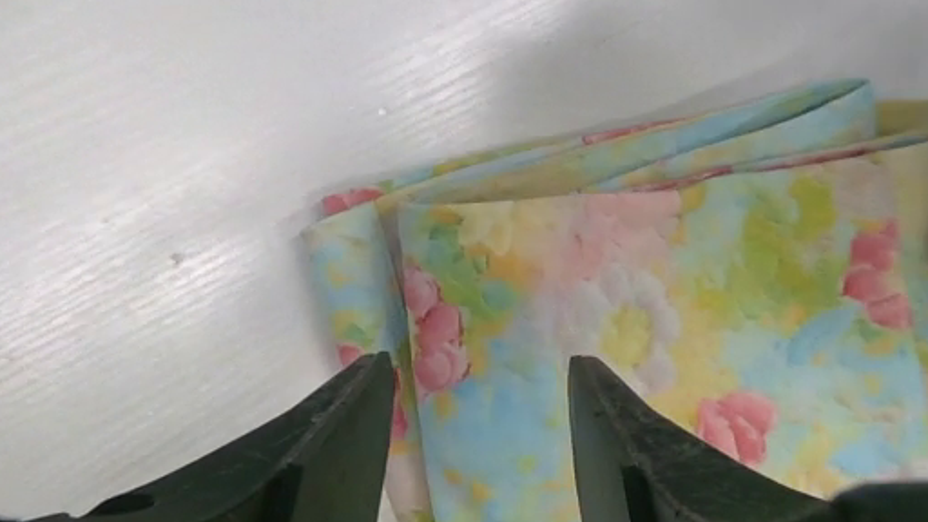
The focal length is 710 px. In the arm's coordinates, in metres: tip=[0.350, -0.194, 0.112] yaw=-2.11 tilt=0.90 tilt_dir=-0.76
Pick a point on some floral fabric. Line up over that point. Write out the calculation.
Floral fabric: at (742, 254)
Going straight down, the gripper lands at: (429, 341)
Gap right in the image ≈ 0.107 m
Gap up in the image ≈ 0.026 m
Image right, in the arm's axes = (cos(yaw), sin(yaw)) = (cos(-2.11), sin(-2.11)) = (-0.513, -0.858)
Image up, in the arm's axes = (-sin(yaw), cos(yaw)) = (0.858, -0.513)
Move = gap right × image right + gap up × image up = 0.107 × (-0.513, -0.858) + 0.026 × (0.858, -0.513) = (-0.033, -0.105) m
New position = tip + move = (0.350, -0.194) + (-0.033, -0.105) = (0.317, -0.299) m
Distance to move = √((-0.033)² + (-0.105)²) = 0.110 m
Lined up to begin with (within 0.02 m)? 0.110 ≥ 0.02, so no
